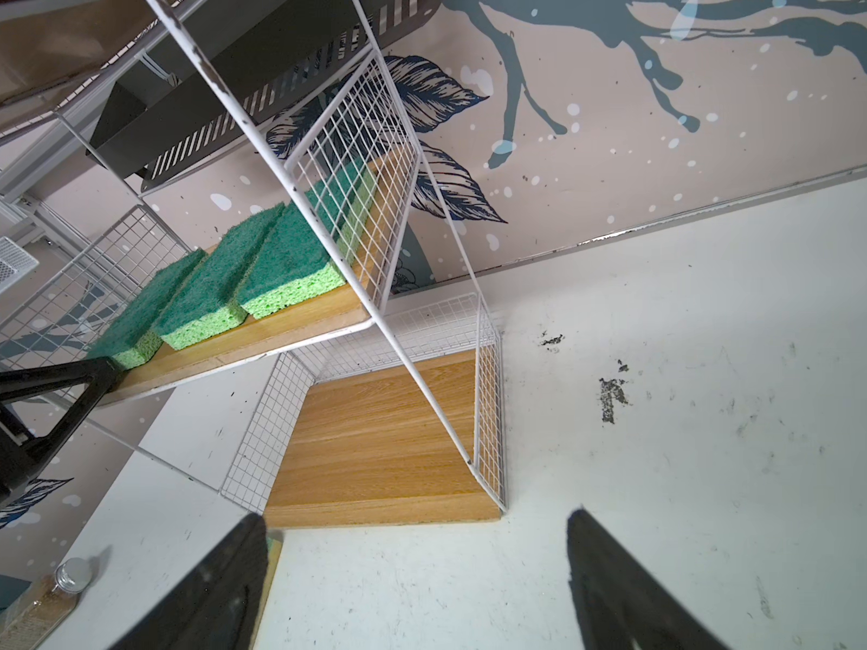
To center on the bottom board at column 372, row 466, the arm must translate left.
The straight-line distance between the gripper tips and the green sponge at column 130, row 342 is 274 millimeters.
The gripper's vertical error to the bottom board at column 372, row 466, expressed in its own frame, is 237 millimeters down.
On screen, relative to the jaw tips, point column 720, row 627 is lower.
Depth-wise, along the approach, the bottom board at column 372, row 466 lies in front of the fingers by 238 millimeters.
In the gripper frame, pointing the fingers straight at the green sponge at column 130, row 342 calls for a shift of 207 millimeters to the left and 47 millimeters down.
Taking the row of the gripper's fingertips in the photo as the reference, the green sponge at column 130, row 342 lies above it.
